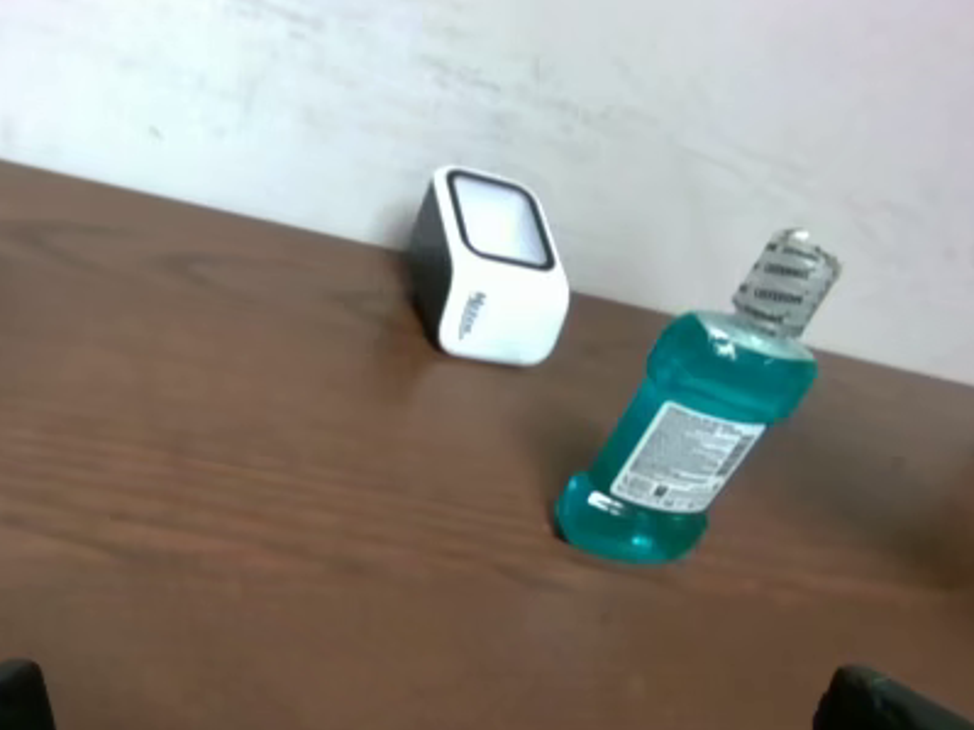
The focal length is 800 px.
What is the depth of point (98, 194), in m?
0.513
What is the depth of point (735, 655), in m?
0.382
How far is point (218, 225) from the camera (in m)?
0.537
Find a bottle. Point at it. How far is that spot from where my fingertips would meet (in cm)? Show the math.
Where the fingertips would meet: pixel (420, 709), depth ≈ 9.5 cm
Bottle: pixel (728, 367), depth ≈ 33.2 cm
Forward = object depth - fingertip depth = 33.2 - 9.5 = 23.7 cm
Right of the fingertips ≈ 12.7 cm
Down from the fingertips ≈ -5.9 cm
Straight-line distance = sqrt(forward^2 + right^2 + down^2) = sqrt(23.7^2 + 12.7^2 + (-5.9)^2) = 27.5 cm
